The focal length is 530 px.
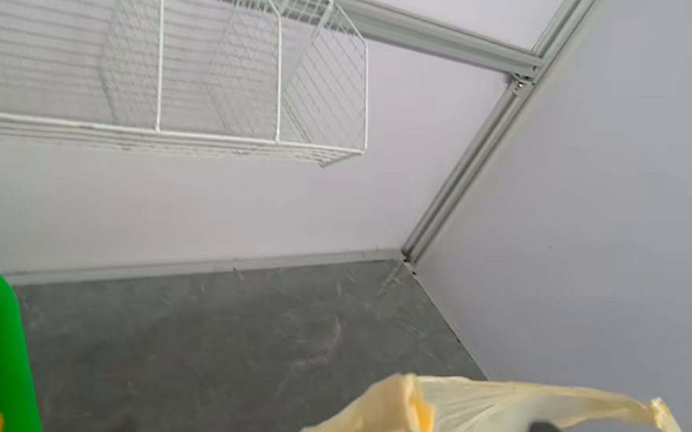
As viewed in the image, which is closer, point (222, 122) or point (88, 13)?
point (88, 13)

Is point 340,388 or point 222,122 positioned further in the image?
point 340,388

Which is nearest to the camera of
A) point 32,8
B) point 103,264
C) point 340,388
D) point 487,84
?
point 32,8

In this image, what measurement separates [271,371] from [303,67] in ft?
1.165

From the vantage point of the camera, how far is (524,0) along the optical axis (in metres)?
0.763

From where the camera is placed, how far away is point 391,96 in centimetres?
75.8

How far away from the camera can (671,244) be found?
2.482 ft

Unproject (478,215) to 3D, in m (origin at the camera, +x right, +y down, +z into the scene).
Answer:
(0.233, -0.008, 0.973)

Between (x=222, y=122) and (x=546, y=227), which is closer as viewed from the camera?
(x=222, y=122)

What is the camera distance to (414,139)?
855 millimetres

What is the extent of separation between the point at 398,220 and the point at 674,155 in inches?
17.05

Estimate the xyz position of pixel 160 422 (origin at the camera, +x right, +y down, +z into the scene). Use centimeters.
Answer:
(-19.4, 19.7, 56.9)

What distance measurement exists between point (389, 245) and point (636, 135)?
444mm

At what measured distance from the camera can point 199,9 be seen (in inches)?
20.22

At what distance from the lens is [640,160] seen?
78.1 centimetres

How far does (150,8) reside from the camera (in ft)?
1.598

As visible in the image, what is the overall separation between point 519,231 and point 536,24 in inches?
12.40

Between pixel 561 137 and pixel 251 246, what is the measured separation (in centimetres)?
51.3

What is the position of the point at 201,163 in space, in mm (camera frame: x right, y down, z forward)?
(-183, -65, 660)

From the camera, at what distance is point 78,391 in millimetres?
547

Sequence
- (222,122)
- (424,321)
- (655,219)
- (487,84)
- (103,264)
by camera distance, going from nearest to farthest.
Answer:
(222,122) < (103,264) < (655,219) < (487,84) < (424,321)

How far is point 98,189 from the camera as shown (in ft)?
1.986

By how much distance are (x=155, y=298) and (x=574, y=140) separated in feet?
2.142
